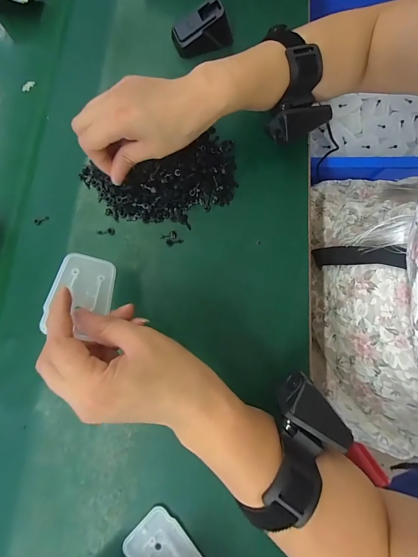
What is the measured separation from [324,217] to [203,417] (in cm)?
32.6

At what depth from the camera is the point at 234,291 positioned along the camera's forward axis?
32.4 cm

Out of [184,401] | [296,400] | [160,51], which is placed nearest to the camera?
[184,401]

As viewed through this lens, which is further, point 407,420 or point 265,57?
point 407,420

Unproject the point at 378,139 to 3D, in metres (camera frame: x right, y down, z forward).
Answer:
(0.348, -0.292, 0.566)

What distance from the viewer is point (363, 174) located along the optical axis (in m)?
0.493

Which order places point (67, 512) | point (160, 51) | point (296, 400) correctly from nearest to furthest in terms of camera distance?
point (296, 400) → point (67, 512) → point (160, 51)

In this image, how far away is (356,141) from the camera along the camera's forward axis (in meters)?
0.566

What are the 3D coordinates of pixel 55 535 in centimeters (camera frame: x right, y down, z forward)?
(-12.5, 20.4, 29.8)

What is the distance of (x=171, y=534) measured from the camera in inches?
11.62

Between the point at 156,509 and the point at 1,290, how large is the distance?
245mm

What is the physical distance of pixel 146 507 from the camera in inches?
11.70

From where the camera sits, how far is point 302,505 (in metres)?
0.227

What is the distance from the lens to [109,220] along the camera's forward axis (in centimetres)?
31.5

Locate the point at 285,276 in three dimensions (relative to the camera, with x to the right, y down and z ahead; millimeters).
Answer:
(83, -7, 326)

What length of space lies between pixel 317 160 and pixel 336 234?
170 millimetres

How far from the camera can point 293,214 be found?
32.0 centimetres

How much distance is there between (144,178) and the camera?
1.010ft

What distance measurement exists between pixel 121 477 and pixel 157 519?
1.74 inches

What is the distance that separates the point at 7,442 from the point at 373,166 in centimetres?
59.8

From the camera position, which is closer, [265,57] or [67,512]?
[265,57]

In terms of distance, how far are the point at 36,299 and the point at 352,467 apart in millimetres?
318

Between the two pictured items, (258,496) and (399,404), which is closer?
(258,496)
